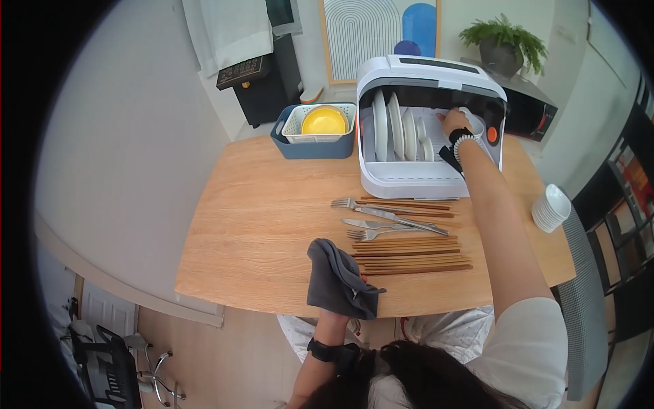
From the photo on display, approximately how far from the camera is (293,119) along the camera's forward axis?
582mm

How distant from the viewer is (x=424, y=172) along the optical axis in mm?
495

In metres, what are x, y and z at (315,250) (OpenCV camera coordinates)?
(-0.071, 0.054, 0.357)

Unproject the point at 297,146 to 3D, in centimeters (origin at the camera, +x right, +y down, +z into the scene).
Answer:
(-16.9, -20.8, 56.6)

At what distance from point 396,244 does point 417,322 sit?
1.816 feet

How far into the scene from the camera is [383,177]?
496 millimetres

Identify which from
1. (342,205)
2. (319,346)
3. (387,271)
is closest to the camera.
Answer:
(319,346)

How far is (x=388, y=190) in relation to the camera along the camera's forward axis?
0.484 meters

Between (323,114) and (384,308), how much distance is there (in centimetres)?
54.4

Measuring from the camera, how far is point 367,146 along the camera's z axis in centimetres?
54.2

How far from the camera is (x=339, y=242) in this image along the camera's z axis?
46.2 cm

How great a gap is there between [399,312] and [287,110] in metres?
0.646

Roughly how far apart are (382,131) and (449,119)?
0.621 ft

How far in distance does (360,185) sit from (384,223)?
126 mm

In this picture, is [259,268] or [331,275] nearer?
[331,275]

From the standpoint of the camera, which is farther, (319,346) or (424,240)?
(424,240)

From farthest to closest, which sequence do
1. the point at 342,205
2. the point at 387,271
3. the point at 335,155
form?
the point at 335,155 > the point at 342,205 > the point at 387,271

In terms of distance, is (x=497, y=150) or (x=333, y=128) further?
(x=333, y=128)

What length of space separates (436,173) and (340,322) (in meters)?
0.409

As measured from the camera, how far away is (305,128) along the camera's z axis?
0.580 m

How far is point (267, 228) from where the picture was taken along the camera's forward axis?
0.495m

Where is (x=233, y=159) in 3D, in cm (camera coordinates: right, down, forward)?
(-42.9, -20.8, 62.6)

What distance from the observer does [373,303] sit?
368 mm
